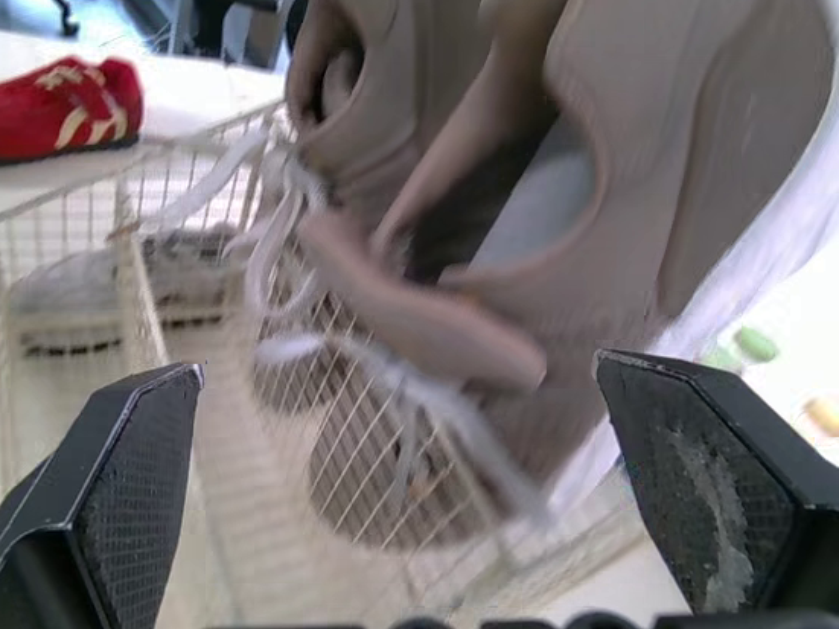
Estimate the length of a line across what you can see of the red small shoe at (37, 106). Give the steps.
Real span ≈ 6.7 cm
Edges: (32, 71), (45, 157)
Apparent span = √((45 - 32)² + (157 - 71)²) = 87 px
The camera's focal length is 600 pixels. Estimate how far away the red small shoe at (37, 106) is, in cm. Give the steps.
Distance = focal length × real span / apparent span = 600 × 6.7 / 87 = 46.2 cm
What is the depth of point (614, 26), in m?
0.107
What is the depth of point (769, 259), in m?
0.130
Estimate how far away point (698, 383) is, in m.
0.077
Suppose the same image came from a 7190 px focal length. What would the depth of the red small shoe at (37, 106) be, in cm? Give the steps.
Distance = focal length × real span / apparent span = 7190 × 6.7 / 87 = 553.7 cm
